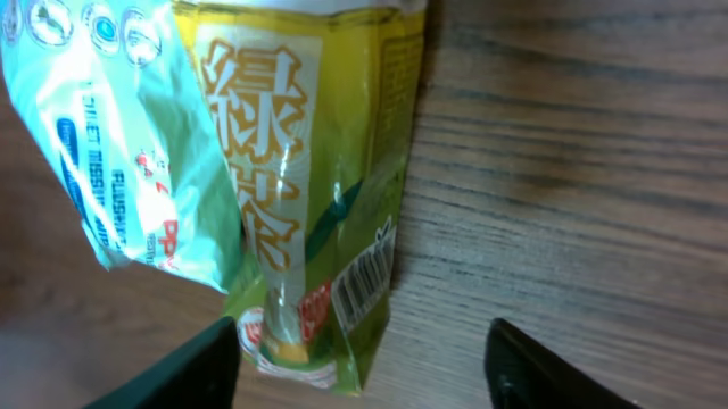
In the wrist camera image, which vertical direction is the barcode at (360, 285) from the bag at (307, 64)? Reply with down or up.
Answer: down
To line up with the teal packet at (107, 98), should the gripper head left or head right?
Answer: left
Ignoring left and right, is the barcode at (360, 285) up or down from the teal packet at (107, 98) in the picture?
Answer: down
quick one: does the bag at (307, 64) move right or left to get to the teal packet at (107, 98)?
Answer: left
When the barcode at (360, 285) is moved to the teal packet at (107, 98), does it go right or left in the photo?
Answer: left
